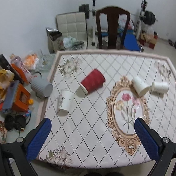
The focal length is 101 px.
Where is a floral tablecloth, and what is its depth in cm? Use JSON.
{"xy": [91, 125], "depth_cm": 41.1}
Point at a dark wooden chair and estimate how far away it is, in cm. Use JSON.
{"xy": [111, 26], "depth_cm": 100.9}
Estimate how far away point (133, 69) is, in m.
0.57
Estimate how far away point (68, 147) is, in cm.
35.8
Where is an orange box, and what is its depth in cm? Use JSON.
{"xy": [20, 98], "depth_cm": 40.0}
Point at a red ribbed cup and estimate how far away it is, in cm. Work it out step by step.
Pixel: (92, 82)
Edges: (82, 89), (102, 74)
Span in pixels = √((102 − 82)² + (89 − 74)²) = 25 px
True span ≈ 11.5 cm
Distance = focal length × true span / span in pixels = 101 × 11.5 / 25 = 46.5 cm
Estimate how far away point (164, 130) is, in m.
0.37
